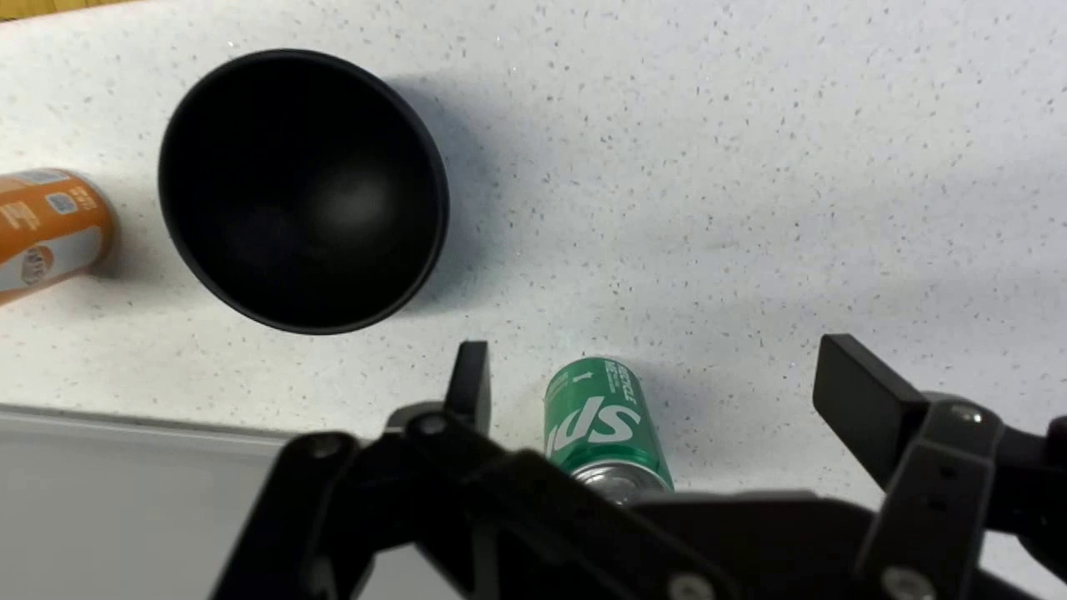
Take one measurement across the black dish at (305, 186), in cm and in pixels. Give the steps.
Actual size ≈ 12.3 cm
Edge pixels: (169, 125), (436, 258)
Size in pixels = √((436 − 169)² + (258 − 125)²) = 298 px
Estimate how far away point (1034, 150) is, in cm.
30.7
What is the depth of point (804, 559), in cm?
8.5
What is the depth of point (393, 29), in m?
0.29
